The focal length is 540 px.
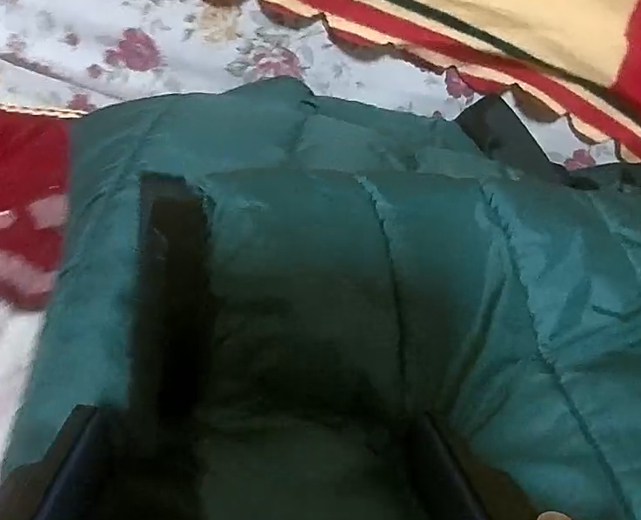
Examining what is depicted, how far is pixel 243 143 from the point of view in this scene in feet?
0.59

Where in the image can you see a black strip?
[173,276]

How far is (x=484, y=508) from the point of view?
0.255 ft

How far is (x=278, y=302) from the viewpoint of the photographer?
4.30 inches

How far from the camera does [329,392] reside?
0.358ft

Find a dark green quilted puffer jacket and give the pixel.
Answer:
[569, 276]

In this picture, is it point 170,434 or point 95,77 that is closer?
point 170,434

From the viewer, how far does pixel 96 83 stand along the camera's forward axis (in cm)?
26.6

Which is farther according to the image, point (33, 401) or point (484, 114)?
point (484, 114)

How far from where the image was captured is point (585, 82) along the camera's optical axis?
26.0cm

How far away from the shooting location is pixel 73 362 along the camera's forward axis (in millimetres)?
120

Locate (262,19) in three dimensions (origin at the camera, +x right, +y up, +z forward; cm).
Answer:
(-2.7, 12.3, 25.2)

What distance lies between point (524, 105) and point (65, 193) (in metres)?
0.24

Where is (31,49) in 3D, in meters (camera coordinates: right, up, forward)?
(-0.159, 0.123, 0.255)

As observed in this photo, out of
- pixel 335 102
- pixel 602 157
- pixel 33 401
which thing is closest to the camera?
pixel 33 401

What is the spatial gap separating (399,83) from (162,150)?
0.15 meters

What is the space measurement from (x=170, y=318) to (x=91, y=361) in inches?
1.29

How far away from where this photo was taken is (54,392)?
0.12 m

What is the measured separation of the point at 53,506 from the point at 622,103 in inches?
12.54
